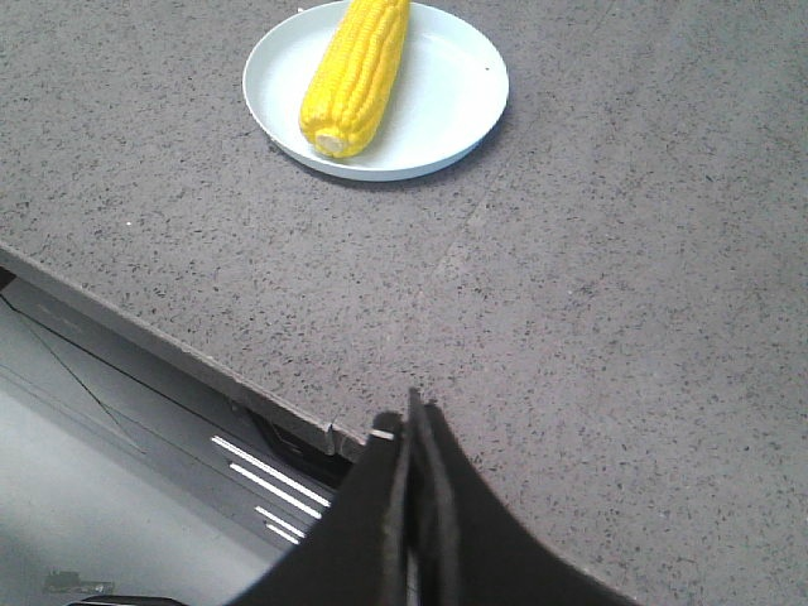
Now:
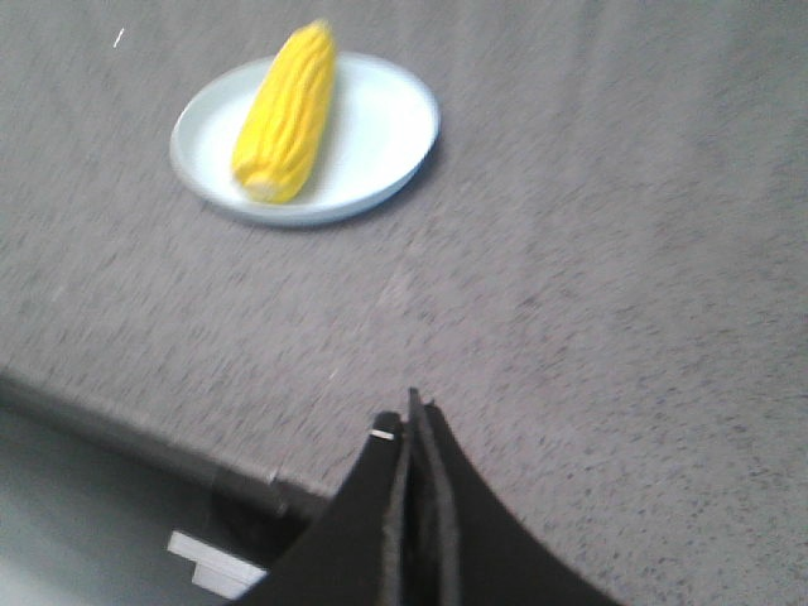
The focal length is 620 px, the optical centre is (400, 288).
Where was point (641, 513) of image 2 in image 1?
[667, 513]
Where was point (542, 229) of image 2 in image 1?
[605, 214]
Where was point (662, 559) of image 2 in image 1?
[680, 559]
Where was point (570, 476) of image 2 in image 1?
[604, 468]
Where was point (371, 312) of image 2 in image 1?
[428, 281]
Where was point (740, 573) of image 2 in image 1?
[753, 580]
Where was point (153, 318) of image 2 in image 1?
[219, 261]
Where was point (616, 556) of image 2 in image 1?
[638, 549]
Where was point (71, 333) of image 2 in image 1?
[141, 266]
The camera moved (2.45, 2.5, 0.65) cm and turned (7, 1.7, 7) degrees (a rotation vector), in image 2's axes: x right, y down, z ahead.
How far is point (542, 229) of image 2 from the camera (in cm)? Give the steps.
Same point in image 1: (605, 214)
Lens distortion: small
Corrected for the turn = (605, 214) rotated by (-7, -1.7, -7) degrees = (577, 267)
Disparity in y = 267 - 229 = 38 px
Pixels from centre = 267 - 288 = -21 px
Depth = (focal length * move down - pixels from centre * move ahead) / disparity = (620 * 2.5 - (-21) * 0.65) / 38 = (1550 - (-13.65)) / 38 = 1563.65 / 38 = 41.1 cm
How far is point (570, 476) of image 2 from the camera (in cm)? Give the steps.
Same point in image 1: (604, 468)
Lens distortion: small
Corrected for the turn = (604, 468) rotated by (-7, -1.7, -7) degrees = (618, 525)
Disparity in y = 525 - 476 = 49 px
Pixels from centre = 525 - 288 = 237 px
Depth = (focal length * move down - pixels from centre * move ahead) / disparity = (620 * 2.5 - 237 * 0.65) / 49 = (1550 - 154.05) / 49 = 1395.95 / 49 = 28.5 cm
